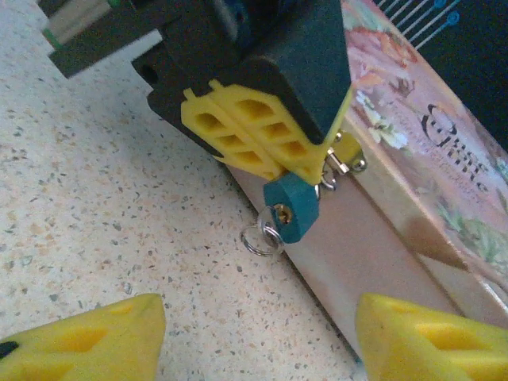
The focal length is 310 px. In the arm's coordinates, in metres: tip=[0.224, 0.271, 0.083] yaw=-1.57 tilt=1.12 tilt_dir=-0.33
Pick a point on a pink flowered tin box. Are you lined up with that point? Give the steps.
Pink flowered tin box: at (413, 229)
Going straight down, the gripper lands at: (173, 337)
Gap right in the picture ≈ 0.068 m
Gap up in the picture ≈ 0.037 m
Picture right, in the arm's axes = (cos(yaw), sin(yaw)) = (cos(-1.57), sin(-1.57)) = (0.001, -1.000)
Picture up, in the arm's axes = (-sin(yaw), cos(yaw)) = (1.000, 0.001)
Move = gap right · picture right + gap up · picture up = 0.068 · (0.001, -1.000) + 0.037 · (1.000, 0.001) = (0.037, -0.068) m
New position = tip + move = (0.224, 0.271) + (0.037, -0.068) = (0.261, 0.203) m
Distance to move = √(0.037² + (-0.068)²) = 0.077 m
Lined up (within 0.02 m)? 0.077 ≥ 0.02, so no
